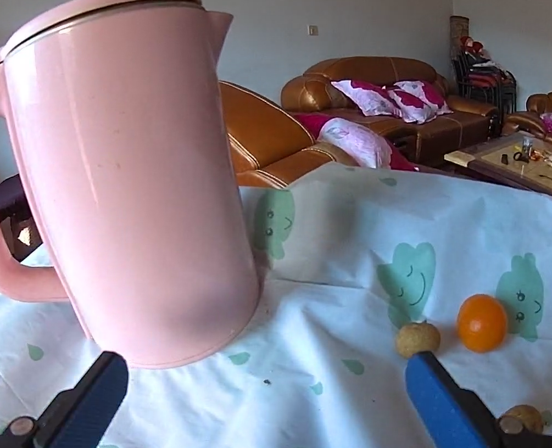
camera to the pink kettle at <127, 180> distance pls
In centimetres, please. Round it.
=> It's 15 centimeters away.
